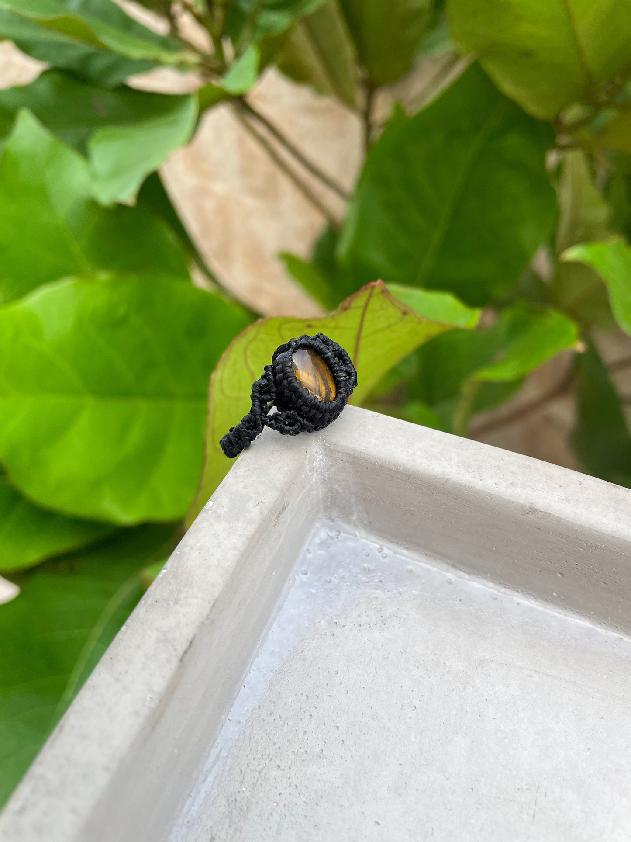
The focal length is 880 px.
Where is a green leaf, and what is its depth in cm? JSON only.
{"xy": [345, 325], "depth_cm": 15.7}
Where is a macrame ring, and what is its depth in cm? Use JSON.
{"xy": [294, 394], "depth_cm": 12.3}
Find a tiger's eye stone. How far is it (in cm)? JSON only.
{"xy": [313, 374], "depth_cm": 12.9}
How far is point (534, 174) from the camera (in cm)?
21.6
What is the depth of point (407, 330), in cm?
16.2
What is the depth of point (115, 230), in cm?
22.6
